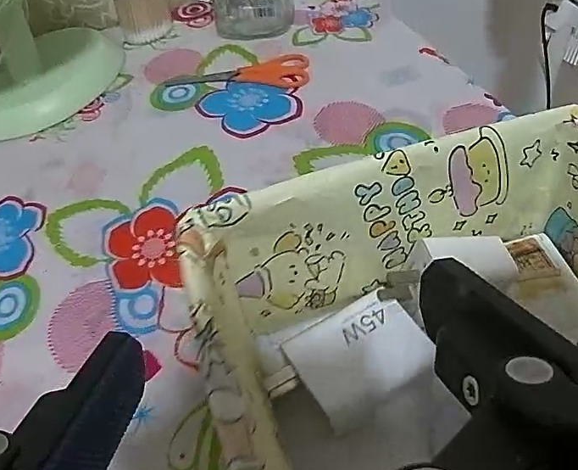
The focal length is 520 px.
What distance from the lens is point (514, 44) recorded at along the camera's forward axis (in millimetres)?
795

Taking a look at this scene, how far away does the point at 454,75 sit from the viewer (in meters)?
0.41

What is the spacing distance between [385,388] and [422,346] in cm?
2.4

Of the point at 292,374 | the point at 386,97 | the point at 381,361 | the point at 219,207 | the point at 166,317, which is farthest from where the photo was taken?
the point at 386,97

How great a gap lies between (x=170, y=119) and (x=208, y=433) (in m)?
0.26

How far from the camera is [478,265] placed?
221mm

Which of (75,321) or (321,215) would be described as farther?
(75,321)

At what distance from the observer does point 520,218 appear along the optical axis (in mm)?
250

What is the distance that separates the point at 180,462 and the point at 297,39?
385mm

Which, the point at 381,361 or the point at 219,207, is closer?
the point at 219,207

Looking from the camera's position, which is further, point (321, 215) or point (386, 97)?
point (386, 97)

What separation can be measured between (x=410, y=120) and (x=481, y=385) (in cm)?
32.2

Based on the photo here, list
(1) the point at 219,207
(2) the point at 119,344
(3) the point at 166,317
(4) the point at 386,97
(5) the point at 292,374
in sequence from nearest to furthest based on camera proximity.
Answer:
(2) the point at 119,344, (1) the point at 219,207, (5) the point at 292,374, (3) the point at 166,317, (4) the point at 386,97

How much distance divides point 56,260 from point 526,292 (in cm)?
27.9

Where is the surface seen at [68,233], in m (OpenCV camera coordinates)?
(-0.149, 0.001, 0.331)

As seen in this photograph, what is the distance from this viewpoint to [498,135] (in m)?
0.21

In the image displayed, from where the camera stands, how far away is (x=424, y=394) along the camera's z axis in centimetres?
22.5

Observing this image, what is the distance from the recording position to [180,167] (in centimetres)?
36.3

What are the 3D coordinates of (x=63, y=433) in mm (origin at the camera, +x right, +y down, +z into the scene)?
(-41, 36, 83)

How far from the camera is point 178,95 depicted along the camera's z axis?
1.397 feet

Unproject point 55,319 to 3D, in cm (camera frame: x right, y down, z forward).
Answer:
(-13.9, 5.2, 28.6)

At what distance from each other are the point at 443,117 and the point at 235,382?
0.29 m

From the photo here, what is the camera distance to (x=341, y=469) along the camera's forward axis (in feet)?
0.69
